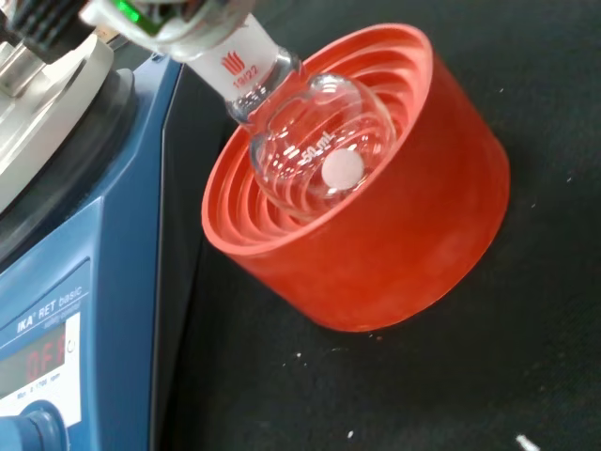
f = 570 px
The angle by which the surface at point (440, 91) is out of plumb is 2°.
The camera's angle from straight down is 57°.
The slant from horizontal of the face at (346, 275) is 89°.
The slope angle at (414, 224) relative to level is 89°.
